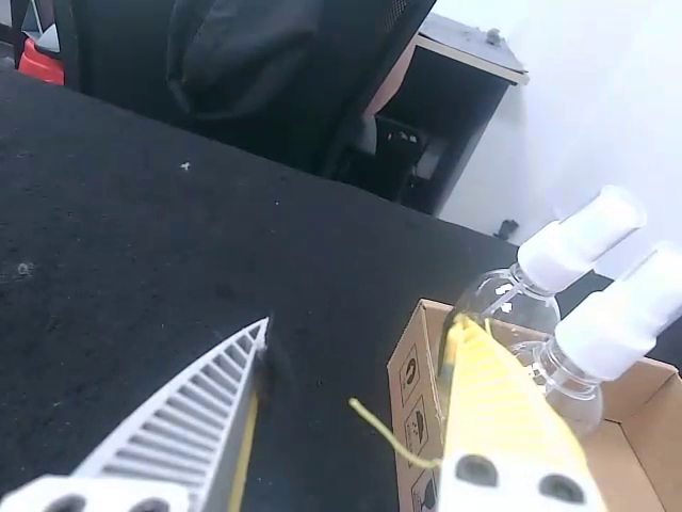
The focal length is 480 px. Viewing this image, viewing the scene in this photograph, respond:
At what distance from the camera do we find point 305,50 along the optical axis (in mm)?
564

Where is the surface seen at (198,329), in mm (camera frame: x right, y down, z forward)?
(-73, 44, 270)

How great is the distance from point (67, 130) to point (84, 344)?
22.5 cm

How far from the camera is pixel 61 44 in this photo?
68.7cm

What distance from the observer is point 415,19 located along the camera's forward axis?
650 millimetres

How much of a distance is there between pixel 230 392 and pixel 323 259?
0.259 metres

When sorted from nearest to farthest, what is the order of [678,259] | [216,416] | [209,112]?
[216,416] < [678,259] < [209,112]

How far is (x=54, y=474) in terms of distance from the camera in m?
0.189

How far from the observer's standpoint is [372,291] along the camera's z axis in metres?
0.345

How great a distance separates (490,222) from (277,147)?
4.688 feet

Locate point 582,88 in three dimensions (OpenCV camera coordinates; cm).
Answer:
(82.4, -52.9, 158.7)

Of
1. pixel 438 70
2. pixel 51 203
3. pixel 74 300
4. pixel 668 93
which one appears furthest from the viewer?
pixel 438 70

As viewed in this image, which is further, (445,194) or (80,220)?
(445,194)

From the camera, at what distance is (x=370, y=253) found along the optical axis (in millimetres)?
382

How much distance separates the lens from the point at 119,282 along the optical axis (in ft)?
0.917

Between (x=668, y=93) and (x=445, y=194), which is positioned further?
(x=445, y=194)

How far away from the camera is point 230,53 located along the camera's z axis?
1.786 feet

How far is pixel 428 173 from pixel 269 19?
5.267ft

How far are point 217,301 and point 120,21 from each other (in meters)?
0.508

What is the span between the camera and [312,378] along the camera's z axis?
0.875 ft

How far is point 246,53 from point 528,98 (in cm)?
151.5

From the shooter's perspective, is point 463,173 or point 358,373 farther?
point 463,173

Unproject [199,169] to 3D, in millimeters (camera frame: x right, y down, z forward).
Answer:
(-108, -68, 405)
